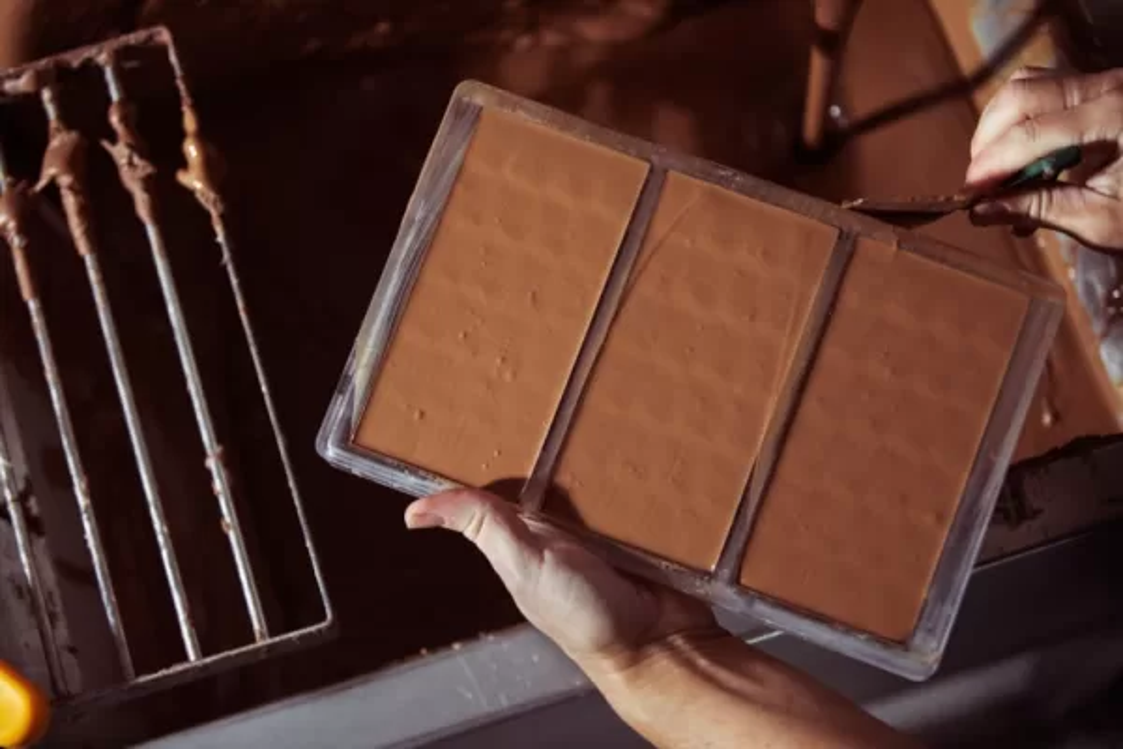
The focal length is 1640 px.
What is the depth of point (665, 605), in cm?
72.6
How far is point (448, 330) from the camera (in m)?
0.689
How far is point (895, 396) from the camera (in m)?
0.699
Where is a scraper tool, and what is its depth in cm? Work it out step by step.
Position in the image: (966, 199)
Edge pixels: (843, 206), (1079, 161)
Size in the image = √((1079 − 843)² + (206 − 161)²) = 240 px
Real size ≈ 10.7 cm
Depth = focal length × real size ÷ size in the image = 1640 × 10.7 ÷ 240 = 73.1 cm
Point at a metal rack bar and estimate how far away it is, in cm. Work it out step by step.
Position in the image: (178, 330)
Edge pixels: (105, 55), (262, 639)
Size in the image = √((262 − 105)² + (639 − 55)²) = 605 px
Real size ≈ 29.8 cm
Depth = focal length × real size ÷ size in the image = 1640 × 29.8 ÷ 605 = 80.8 cm
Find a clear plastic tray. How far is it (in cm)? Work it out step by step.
Position in the image: (738, 538)
Edge pixels: (390, 257), (996, 493)
Size in the image = √((996 − 390)² + (493 − 257)²) = 650 px
Real size ≈ 27.5 cm
Depth = focal length × real size ÷ size in the image = 1640 × 27.5 ÷ 650 = 69.4 cm
